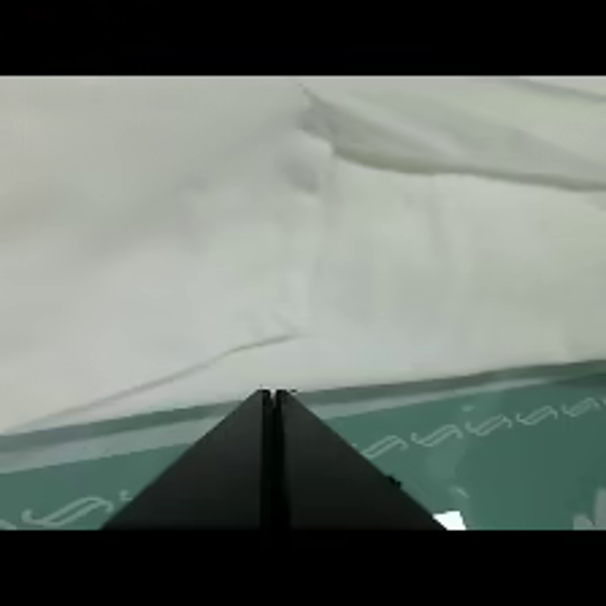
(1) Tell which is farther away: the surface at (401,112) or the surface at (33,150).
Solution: The surface at (401,112).
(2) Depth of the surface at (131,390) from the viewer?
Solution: 24.5 centimetres.
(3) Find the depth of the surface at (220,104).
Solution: 24.5 centimetres.
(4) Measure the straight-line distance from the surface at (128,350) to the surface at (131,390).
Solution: 1.6 centimetres.
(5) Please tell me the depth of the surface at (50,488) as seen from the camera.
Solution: 23.6 centimetres.
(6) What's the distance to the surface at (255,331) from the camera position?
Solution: 26.6 centimetres.
